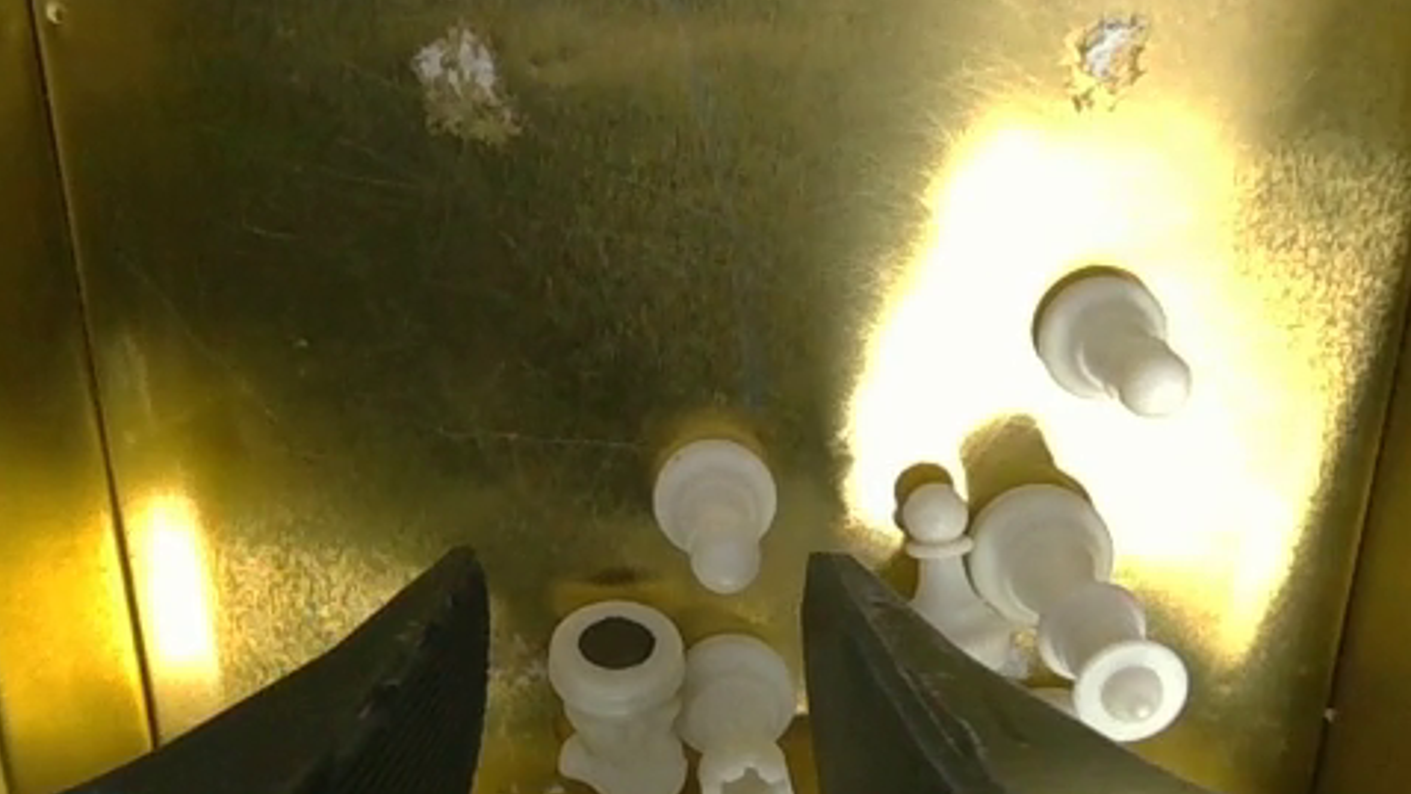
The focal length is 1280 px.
| breadth of the white pawn at <1108, 355> | 14 mm |
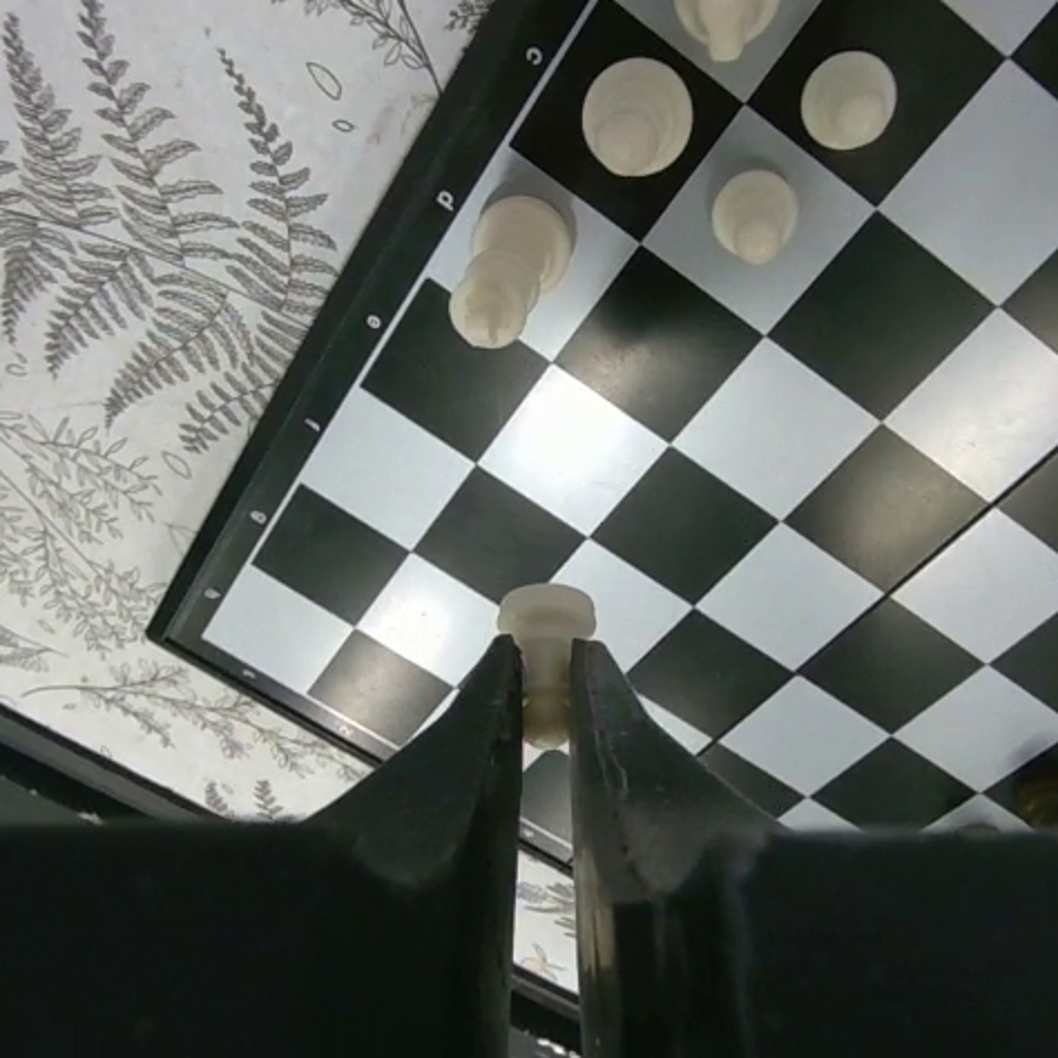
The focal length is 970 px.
| breadth of the small cream pawn at <753, 210> | 16 mm |
